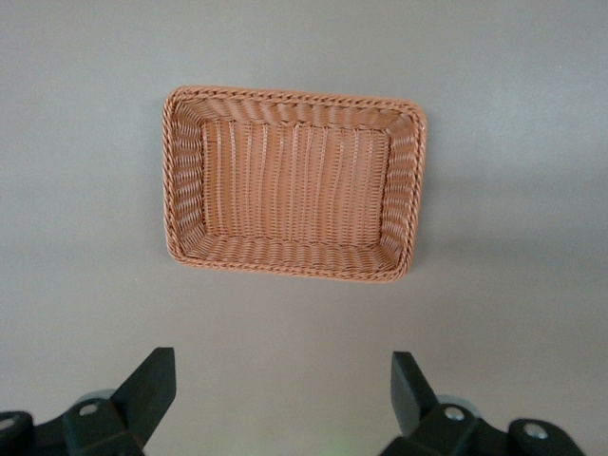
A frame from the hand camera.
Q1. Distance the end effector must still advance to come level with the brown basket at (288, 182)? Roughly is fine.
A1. 0.40 m more.

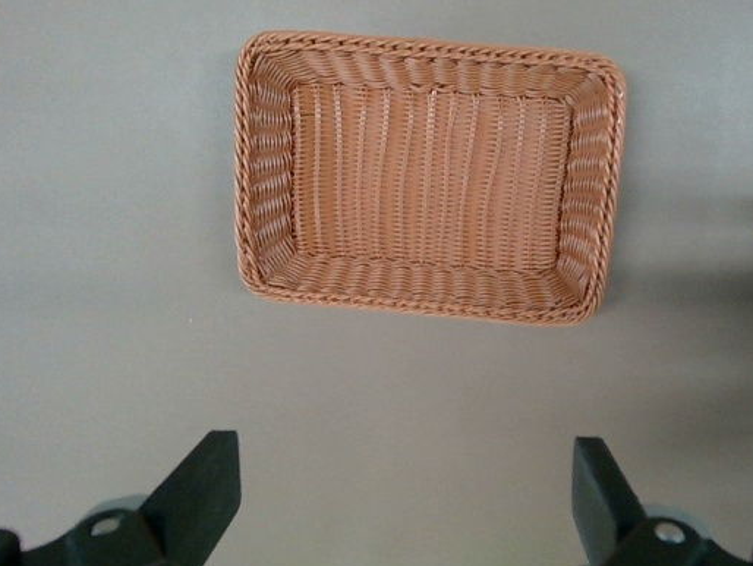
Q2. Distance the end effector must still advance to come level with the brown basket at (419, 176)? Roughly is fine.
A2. 0.42 m more.

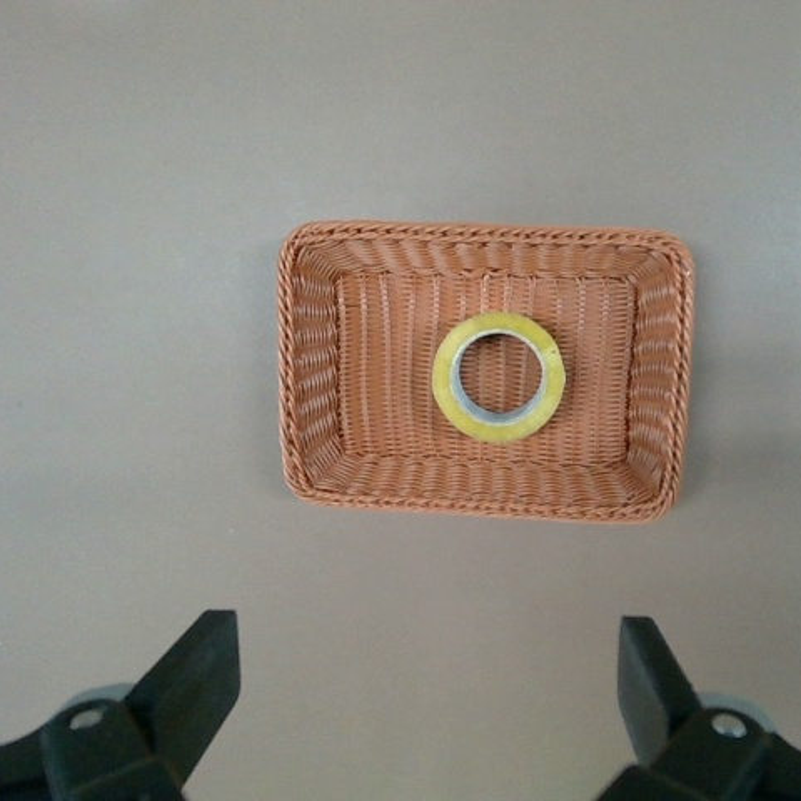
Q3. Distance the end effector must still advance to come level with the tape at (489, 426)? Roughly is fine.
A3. 0.40 m more.

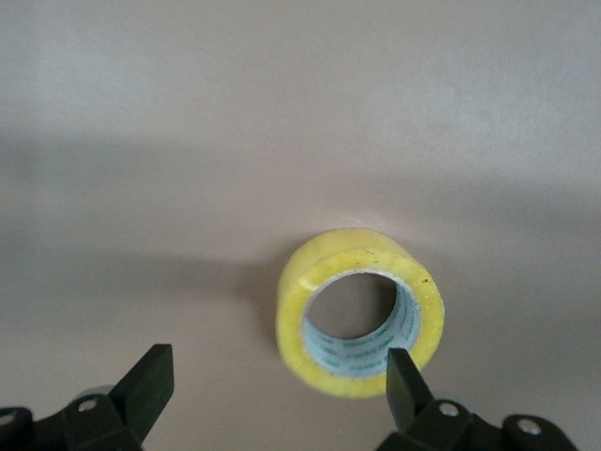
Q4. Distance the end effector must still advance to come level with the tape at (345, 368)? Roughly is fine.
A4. 0.09 m more.

